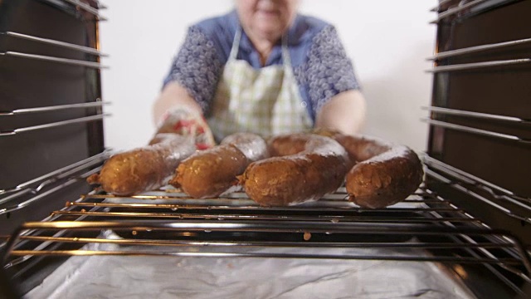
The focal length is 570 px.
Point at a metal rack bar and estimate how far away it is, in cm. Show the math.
Location: (260, 254)
Endpoints: (15, 250), (517, 262)
Span in pixels = sqrt((517 - 15)^2 + (262 - 250)^2) = 502 px
Real span: about 44.6 cm
Distance from the camera = focal length * real span / span in pixels = 570 * 44.6 / 502 = 50.6 cm
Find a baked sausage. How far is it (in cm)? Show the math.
Location: (143, 165)
Endpoints: (89, 183), (193, 144)
Span in pixels = sqrt((193 - 89)^2 + (183 - 144)^2) = 111 px
Real span: about 11.7 cm
Distance from the camera = focal length * real span / span in pixels = 570 * 11.7 / 111 = 60.1 cm
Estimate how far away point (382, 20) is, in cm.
78.4
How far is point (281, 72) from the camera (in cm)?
84.6
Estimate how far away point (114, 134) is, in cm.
80.7
